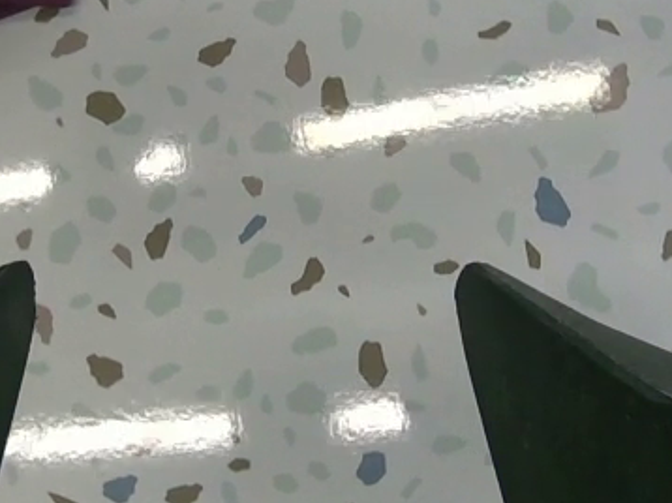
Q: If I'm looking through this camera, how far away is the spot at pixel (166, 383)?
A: 347 millimetres.
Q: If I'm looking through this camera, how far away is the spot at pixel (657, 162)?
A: 316 millimetres.
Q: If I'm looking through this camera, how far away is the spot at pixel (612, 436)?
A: 93 millimetres.
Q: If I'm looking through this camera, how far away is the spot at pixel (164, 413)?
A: 347 millimetres.
